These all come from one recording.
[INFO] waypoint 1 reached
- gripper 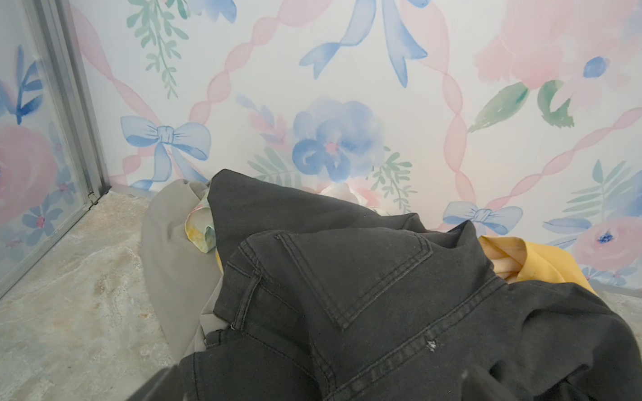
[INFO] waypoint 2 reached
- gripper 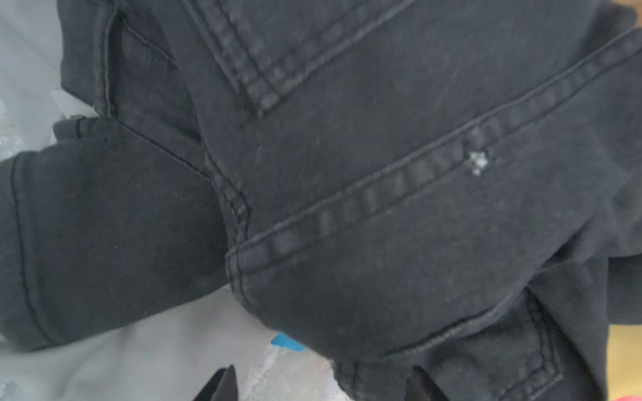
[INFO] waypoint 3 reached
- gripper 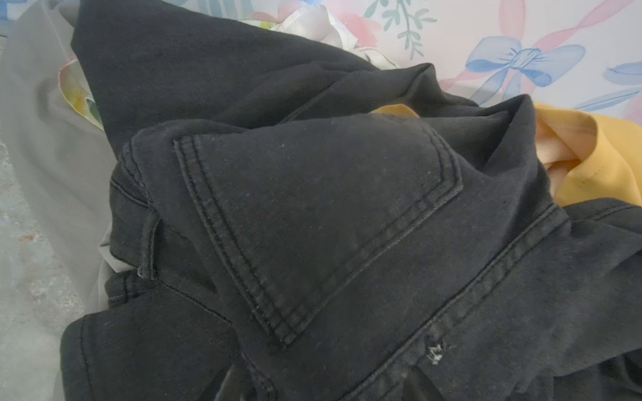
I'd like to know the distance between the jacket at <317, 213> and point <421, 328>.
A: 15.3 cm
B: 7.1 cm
B
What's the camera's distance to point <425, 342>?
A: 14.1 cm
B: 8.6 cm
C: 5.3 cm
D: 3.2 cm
A
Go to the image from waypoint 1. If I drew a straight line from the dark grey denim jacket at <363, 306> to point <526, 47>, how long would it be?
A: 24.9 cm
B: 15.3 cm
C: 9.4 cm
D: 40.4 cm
D
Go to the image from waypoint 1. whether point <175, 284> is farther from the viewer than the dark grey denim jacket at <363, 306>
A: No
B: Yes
B
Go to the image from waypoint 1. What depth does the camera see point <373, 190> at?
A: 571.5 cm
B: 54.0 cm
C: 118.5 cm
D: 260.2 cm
B
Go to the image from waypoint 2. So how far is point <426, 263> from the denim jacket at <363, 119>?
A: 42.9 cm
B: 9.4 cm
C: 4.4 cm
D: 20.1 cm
C
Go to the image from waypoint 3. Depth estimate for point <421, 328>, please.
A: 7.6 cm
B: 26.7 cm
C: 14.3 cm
C
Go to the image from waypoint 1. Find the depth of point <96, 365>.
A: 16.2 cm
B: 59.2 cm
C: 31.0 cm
C
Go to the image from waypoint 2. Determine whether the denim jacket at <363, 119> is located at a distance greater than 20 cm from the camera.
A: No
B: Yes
A
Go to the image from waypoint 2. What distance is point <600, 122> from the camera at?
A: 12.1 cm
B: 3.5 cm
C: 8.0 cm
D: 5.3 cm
A
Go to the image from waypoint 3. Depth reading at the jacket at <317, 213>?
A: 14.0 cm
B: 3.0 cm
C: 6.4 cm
A
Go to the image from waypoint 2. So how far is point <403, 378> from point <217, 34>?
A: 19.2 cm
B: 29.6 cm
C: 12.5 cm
C
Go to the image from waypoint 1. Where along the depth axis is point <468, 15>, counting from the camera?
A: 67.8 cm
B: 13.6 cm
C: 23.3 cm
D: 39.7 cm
D
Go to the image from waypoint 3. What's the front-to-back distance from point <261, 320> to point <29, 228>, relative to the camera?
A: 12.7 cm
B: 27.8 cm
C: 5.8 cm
A
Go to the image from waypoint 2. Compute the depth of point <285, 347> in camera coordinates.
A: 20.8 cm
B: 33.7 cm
A
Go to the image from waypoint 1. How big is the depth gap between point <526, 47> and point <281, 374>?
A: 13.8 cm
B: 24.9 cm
A
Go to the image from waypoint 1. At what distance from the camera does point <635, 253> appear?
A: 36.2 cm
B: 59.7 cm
B
